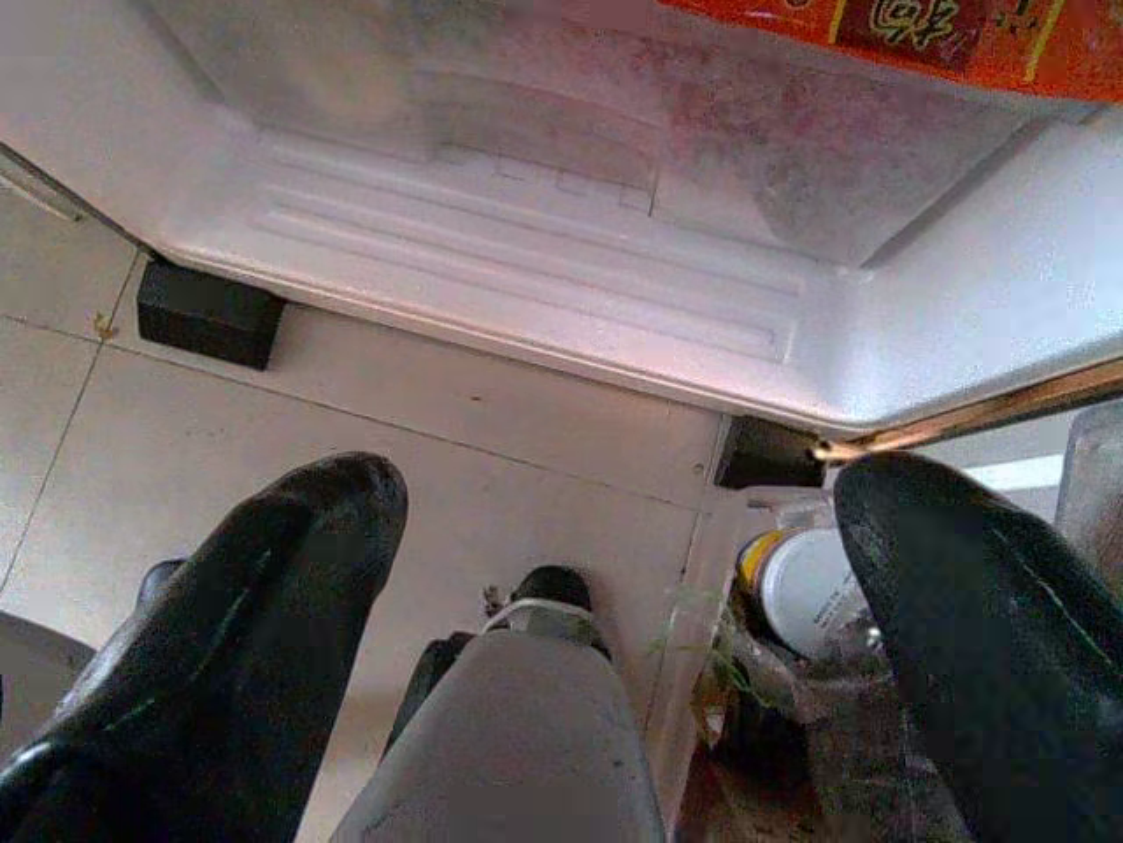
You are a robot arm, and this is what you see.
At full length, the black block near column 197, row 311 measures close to 4.5 in.
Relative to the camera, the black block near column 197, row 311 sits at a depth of 23.7 in.
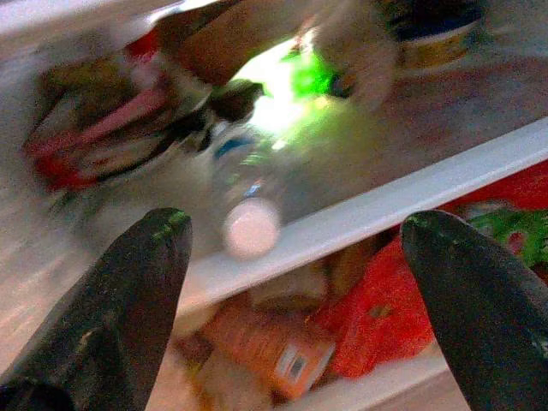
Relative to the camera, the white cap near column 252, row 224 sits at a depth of 7.4 in.
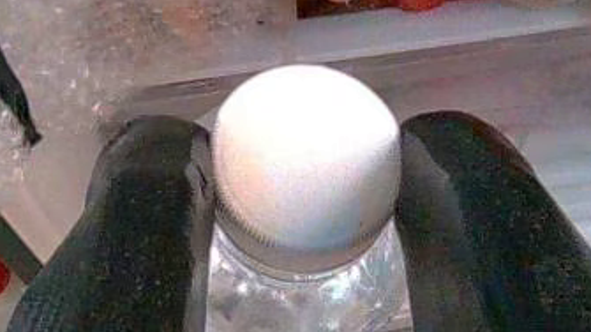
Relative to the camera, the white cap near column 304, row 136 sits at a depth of 3.7 in.
